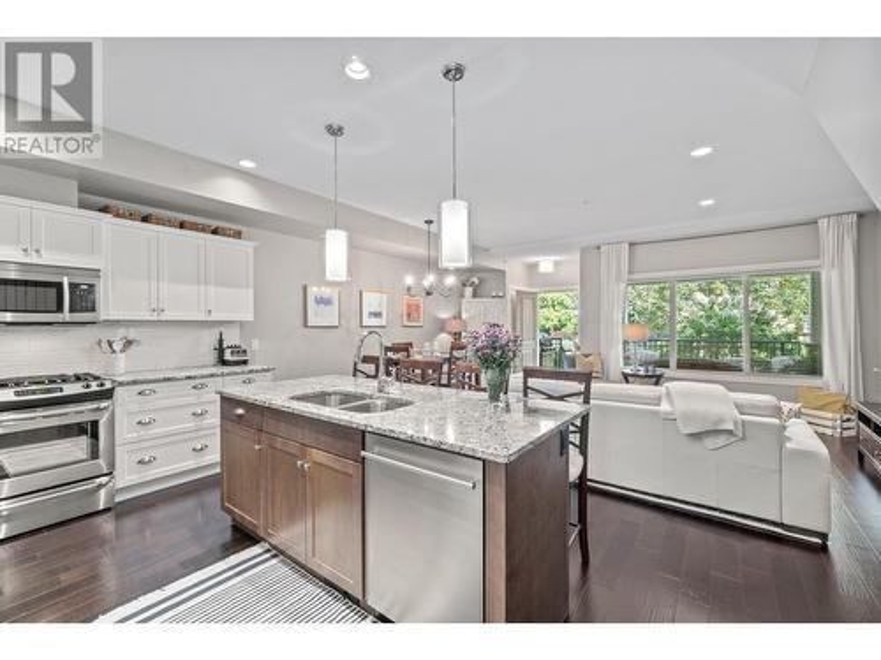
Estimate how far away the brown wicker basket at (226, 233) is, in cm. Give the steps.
Endpoints: (211, 229), (243, 235)
True size ≈ 32.9 cm
Size in the image = √((243 - 211)² + (235 - 229)²) = 33 px
Focal length ≈ 390 px
Depth = focal length × true size / size in the image = 390 × 32.9 / 33 = 388.8 cm
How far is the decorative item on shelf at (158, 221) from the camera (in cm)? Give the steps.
Endpoints: (142, 217), (180, 224)
True size ≈ 34.9 cm
Size in the image = √((180 - 142)² + (224 - 217)²) = 39 px
Depth = focal length × true size / size in the image = 390 × 34.9 / 39 = 349.0 cm
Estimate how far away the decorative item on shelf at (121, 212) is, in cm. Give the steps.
Endpoints: (98, 208), (143, 217)
True size ≈ 38.4 cm
Size in the image = √((143 - 98)² + (217 - 208)²) = 46 px
Depth = focal length × true size / size in the image = 390 × 38.4 / 46 = 325.6 cm
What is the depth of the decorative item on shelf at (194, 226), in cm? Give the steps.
Endpoints: (179, 223), (213, 229)
True size ≈ 32.5 cm
Size in the image = √((213 - 179)² + (229 - 223)²) = 35 px
Depth = focal length × true size / size in the image = 390 × 32.5 / 35 = 362.1 cm
